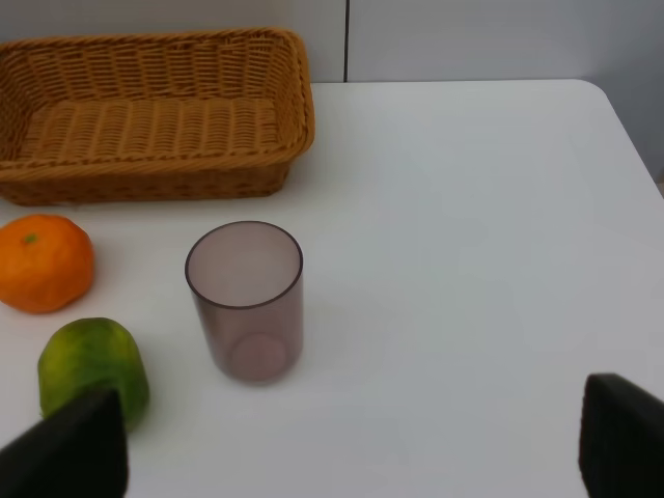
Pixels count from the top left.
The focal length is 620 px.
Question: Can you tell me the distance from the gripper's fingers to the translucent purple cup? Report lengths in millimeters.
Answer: 295 mm

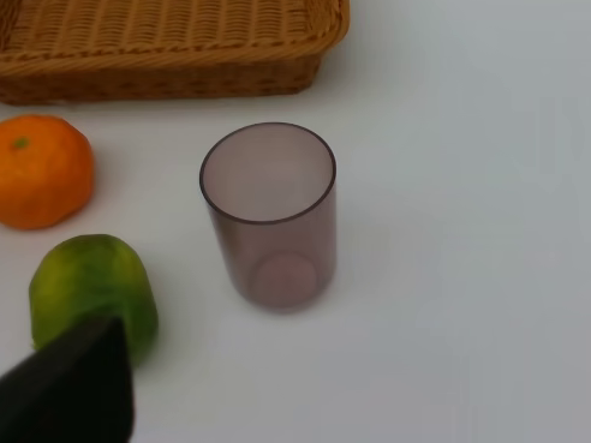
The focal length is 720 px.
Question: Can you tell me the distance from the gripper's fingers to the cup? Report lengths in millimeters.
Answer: 295 mm

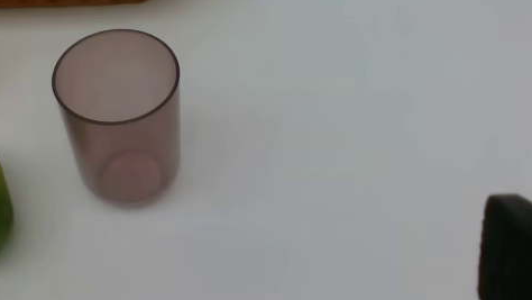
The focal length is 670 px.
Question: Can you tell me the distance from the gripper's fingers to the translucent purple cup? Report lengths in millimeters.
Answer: 296 mm

